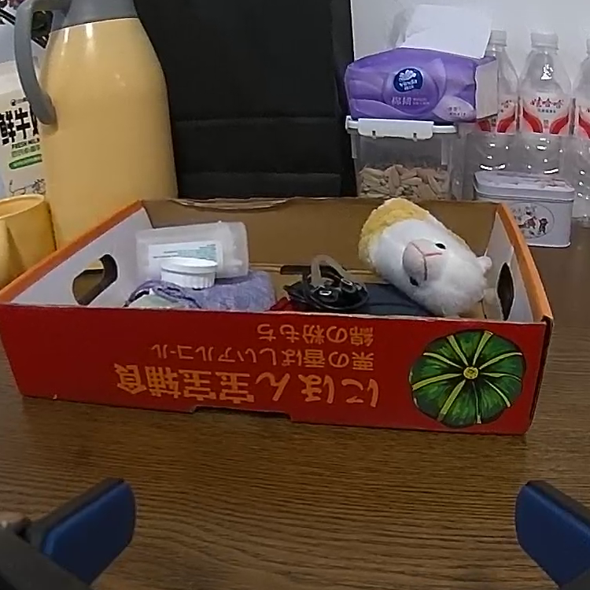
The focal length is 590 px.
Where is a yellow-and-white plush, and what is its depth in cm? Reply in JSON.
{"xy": [411, 248], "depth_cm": 35.2}
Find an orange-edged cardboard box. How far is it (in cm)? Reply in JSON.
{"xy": [332, 369], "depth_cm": 30.3}
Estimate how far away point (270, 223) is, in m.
0.507
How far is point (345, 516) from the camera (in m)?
0.263
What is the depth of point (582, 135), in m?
0.589
